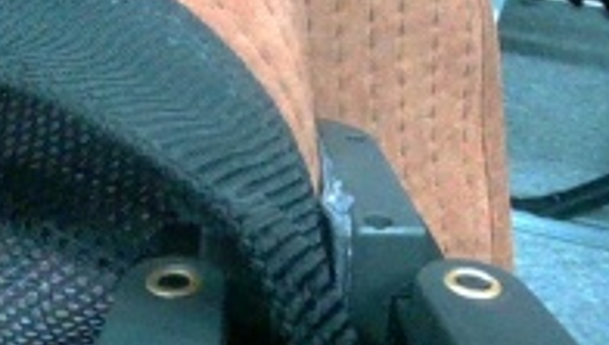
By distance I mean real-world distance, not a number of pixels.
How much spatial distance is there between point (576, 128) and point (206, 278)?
1.70m

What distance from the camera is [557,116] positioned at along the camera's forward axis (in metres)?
1.67

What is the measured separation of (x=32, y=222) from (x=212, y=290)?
5.4 cm

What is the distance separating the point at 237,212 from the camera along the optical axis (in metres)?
0.07

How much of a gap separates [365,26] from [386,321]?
0.248 feet

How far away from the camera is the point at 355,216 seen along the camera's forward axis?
3.20 inches

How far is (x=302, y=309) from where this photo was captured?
0.227 ft

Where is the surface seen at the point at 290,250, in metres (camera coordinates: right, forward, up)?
(-0.002, 0.069, -0.008)

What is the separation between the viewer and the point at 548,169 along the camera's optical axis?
1502mm

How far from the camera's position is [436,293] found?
2.86 inches

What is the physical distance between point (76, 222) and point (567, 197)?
1346 millimetres

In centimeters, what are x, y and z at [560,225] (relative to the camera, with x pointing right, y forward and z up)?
(48.4, 137.1, -10.0)

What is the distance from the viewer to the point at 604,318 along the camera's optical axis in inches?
47.90

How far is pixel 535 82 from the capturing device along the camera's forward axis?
177.3cm

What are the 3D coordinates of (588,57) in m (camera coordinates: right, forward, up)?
(0.760, 1.928, 0.314)

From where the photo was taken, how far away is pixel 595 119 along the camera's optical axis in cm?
168.4

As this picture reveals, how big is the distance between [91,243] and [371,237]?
5.5cm
